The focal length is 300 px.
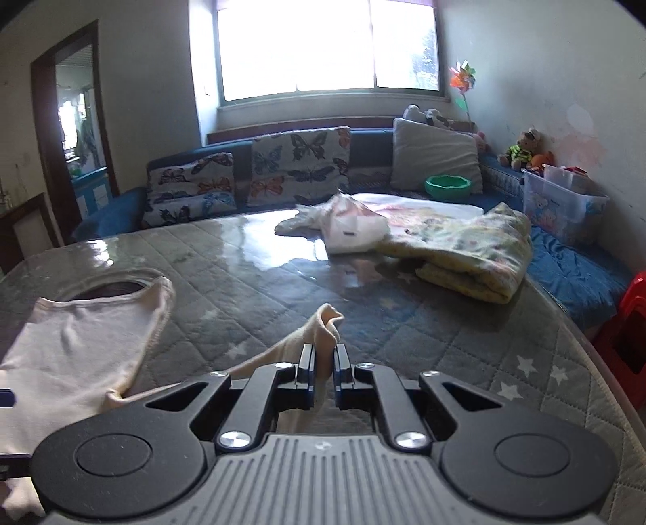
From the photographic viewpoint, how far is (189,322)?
31.1 centimetres

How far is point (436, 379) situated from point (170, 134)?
88.06 inches

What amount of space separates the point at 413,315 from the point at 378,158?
1.717 m

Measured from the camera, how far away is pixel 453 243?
1.189 ft

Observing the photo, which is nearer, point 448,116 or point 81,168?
point 448,116

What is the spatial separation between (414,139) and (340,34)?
56.17 inches

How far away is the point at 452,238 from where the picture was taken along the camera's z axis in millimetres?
372

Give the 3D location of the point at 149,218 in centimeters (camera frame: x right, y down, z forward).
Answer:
(-103.6, -36.8, 156.3)

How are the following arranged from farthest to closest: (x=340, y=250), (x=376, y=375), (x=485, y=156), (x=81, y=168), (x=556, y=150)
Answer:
(x=81, y=168) → (x=485, y=156) → (x=556, y=150) → (x=340, y=250) → (x=376, y=375)

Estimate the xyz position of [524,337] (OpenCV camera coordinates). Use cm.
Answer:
(20.2, 5.8, 24.8)

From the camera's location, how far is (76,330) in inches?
11.79

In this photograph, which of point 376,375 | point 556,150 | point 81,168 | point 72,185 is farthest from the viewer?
point 81,168

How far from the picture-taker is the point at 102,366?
0.249 meters

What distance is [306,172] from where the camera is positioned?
169.9 centimetres

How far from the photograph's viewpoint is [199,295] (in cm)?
35.7

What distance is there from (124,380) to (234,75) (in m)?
2.806

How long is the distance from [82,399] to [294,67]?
2813mm

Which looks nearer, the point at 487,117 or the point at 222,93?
the point at 487,117

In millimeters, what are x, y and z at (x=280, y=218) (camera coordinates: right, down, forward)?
(-80, -115, 555)

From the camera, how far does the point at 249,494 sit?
3.9 centimetres

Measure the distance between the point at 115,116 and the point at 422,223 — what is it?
230.4cm

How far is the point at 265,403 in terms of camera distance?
0.238 feet

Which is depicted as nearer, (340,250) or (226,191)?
(340,250)
